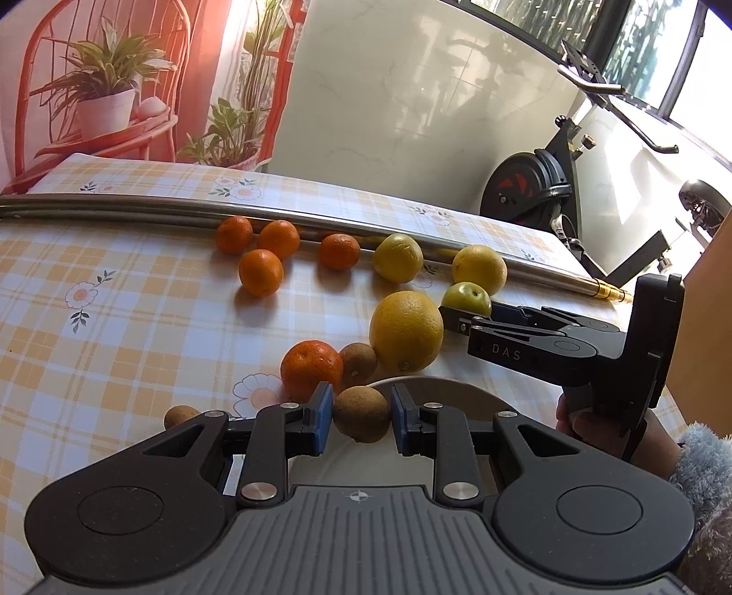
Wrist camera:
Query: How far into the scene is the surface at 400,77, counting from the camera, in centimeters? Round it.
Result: It's about 112 centimeters away.
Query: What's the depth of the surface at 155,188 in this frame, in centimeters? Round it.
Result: The depth is 34 centimeters.
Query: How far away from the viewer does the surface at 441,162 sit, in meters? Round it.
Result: That's 1.42 meters.
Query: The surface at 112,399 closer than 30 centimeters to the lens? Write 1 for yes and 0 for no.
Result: 1
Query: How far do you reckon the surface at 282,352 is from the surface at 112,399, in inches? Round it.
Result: I get 5 inches.
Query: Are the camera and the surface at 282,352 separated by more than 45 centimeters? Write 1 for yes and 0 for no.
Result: 0
